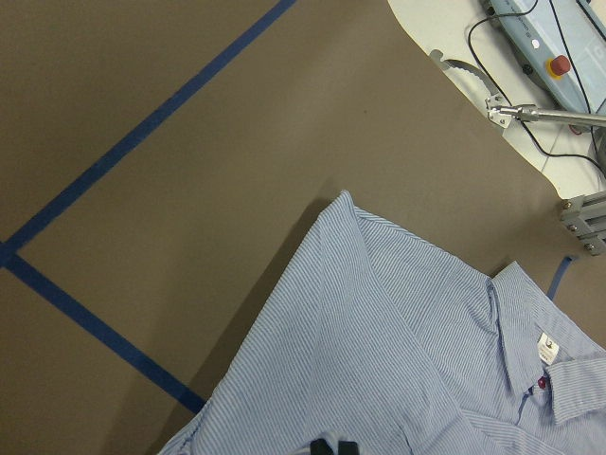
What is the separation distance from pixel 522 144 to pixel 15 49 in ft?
2.137

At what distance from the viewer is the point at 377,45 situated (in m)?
0.442

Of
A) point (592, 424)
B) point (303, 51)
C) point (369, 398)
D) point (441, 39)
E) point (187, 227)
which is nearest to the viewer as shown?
point (187, 227)

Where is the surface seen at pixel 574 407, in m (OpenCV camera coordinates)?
(0.269, 0.176, 0.436)

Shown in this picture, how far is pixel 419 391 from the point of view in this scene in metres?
0.371

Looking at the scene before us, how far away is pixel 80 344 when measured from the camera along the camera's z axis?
0.907 ft

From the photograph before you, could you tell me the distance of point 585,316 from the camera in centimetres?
48.7

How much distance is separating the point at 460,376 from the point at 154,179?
31.0 centimetres

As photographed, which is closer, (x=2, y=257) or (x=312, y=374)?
(x=2, y=257)

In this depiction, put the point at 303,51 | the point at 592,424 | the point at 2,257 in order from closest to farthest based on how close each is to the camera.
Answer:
the point at 2,257 < the point at 303,51 < the point at 592,424

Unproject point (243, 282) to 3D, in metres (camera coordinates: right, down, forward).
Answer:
(-0.045, 0.039, 0.331)

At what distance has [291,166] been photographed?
37.0cm

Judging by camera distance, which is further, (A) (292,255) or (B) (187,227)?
(A) (292,255)

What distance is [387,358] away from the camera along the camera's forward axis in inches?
14.47

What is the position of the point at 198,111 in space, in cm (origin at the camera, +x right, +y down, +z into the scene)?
(-8.2, -9.3, 34.6)

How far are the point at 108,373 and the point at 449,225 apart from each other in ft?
1.054

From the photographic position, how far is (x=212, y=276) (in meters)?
0.322

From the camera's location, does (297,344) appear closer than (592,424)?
Yes

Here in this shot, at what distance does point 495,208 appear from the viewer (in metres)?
0.463

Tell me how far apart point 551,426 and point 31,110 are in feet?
1.709

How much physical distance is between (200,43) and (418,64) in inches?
9.01

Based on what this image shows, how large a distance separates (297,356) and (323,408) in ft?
0.143

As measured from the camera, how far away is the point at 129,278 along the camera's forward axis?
0.297 metres
